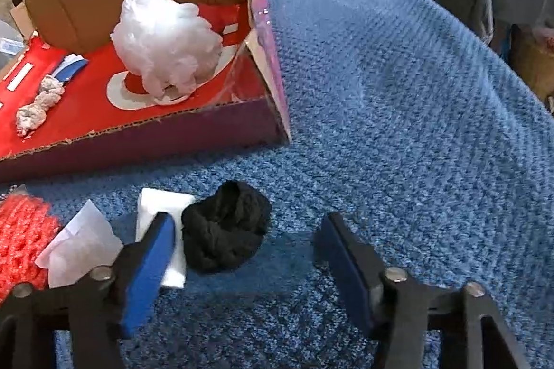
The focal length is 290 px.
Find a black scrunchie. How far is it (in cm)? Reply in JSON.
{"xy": [225, 227], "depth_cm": 11.1}
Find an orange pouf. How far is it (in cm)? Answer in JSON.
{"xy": [16, 229], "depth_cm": 12.0}
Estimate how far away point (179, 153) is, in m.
0.170
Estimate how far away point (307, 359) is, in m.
0.086
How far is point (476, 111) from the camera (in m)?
0.140
